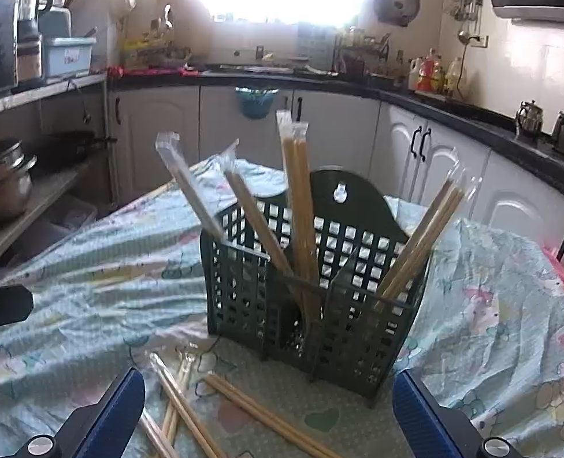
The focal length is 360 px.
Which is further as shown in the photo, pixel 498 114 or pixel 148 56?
pixel 148 56

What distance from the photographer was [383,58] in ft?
6.117

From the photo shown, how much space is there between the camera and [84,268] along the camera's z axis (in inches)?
15.78

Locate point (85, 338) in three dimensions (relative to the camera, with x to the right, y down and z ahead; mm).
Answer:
(-193, 102, 298)

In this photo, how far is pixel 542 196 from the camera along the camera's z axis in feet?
2.093

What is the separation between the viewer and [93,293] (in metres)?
0.359

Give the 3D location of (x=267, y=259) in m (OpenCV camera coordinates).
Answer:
(-0.010, 0.022, 0.261)

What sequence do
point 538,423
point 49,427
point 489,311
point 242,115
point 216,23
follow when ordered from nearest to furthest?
point 49,427 < point 538,423 < point 489,311 < point 242,115 < point 216,23

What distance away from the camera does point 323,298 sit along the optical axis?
252 mm

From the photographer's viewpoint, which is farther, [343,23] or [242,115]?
[343,23]

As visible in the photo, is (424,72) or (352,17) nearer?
(424,72)

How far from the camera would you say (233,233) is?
0.316 m

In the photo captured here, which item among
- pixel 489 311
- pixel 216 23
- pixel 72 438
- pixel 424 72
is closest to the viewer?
pixel 72 438

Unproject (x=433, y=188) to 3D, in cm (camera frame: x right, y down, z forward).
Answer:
(52.1, -15.2, 115.1)

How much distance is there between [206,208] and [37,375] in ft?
0.704

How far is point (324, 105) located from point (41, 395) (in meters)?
1.539

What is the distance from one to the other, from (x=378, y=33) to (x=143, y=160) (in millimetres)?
1519

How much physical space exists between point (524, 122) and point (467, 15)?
1.028 m

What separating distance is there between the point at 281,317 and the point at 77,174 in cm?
119.4

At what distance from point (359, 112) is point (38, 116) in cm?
152.5

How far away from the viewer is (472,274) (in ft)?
1.517

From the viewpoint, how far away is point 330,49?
189.2cm

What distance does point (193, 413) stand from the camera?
0.773ft
